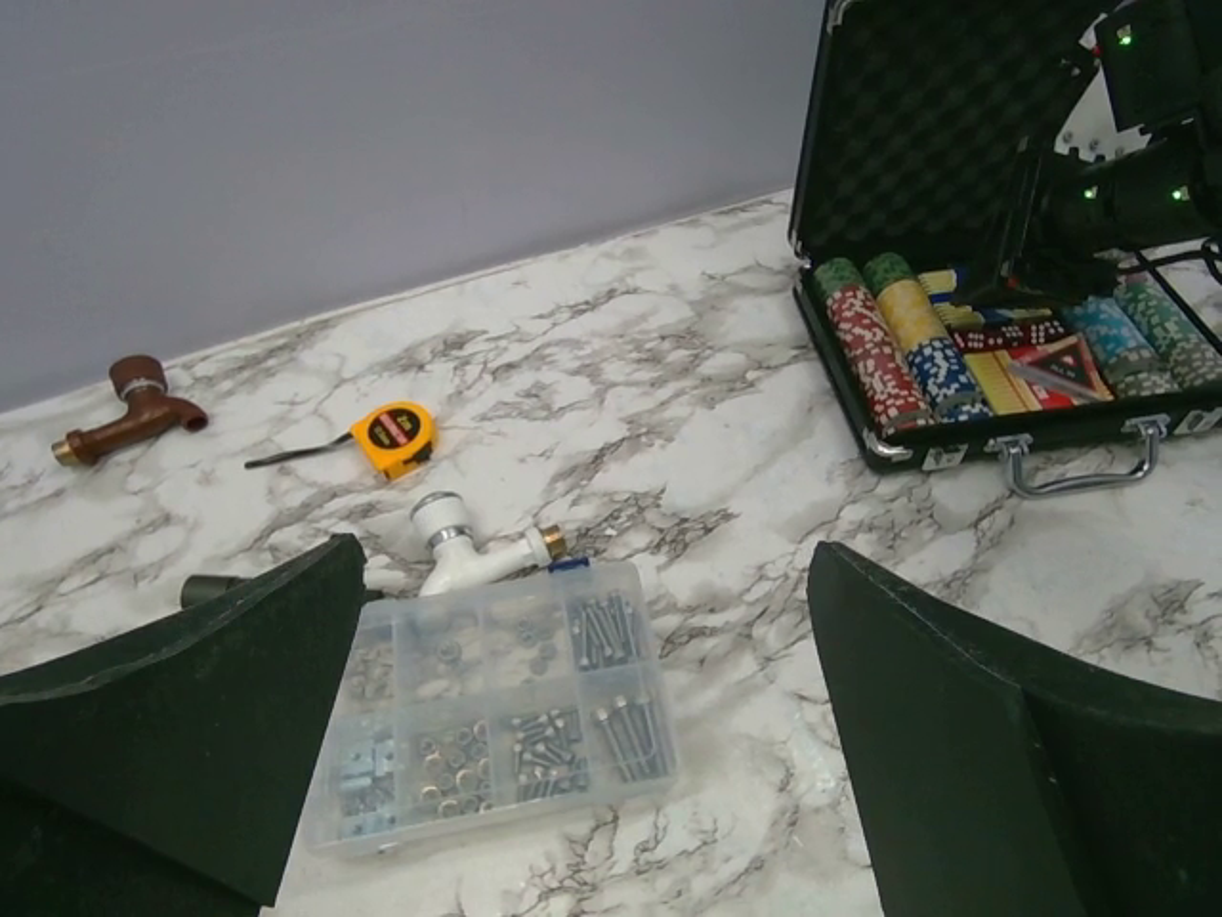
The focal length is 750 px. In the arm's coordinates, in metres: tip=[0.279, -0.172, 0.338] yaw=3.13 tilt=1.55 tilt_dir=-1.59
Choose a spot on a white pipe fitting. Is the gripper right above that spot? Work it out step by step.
White pipe fitting: at (464, 547)
Going straight down, the gripper lands at: (617, 874)
Gap right in the image ≈ -0.099 m
Gap up in the image ≈ 0.192 m
Image right, in the arm's axes = (cos(yaw), sin(yaw)) = (cos(3.13), sin(3.13)) = (-1.000, 0.012)
Image up, in the arm's axes = (-sin(yaw), cos(yaw)) = (-0.012, -1.000)
Move = gap right * image right + gap up * image up = -0.099 * (-1.000, 0.012) + 0.192 * (-0.012, -1.000) = (0.097, -0.193) m
New position = tip + move = (0.279, -0.172) + (0.097, -0.193) = (0.376, -0.365) m
Length of the move = sqrt(0.097^2 + (-0.193)^2) = 0.216 m
Lined up (within 0.02 m)? 0.216 >= 0.02, so no
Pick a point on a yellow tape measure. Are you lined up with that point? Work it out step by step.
Yellow tape measure: at (396, 436)
Going straight down, the gripper lands at: (617, 874)
Gap right in the image ≈ -0.164 m
Gap up in the image ≈ 0.292 m
Image right, in the arm's axes = (cos(yaw), sin(yaw)) = (cos(3.13), sin(3.13)) = (-1.000, 0.012)
Image up, in the arm's axes = (-sin(yaw), cos(yaw)) = (-0.012, -1.000)
Move = gap right * image right + gap up * image up = -0.164 * (-1.000, 0.012) + 0.292 * (-0.012, -1.000) = (0.160, -0.294) m
New position = tip + move = (0.279, -0.172) + (0.160, -0.294) = (0.439, -0.466) m
Length of the move = sqrt(0.160^2 + (-0.294)^2) = 0.335 m
Lined up (within 0.02 m)? 0.335 >= 0.02, so no
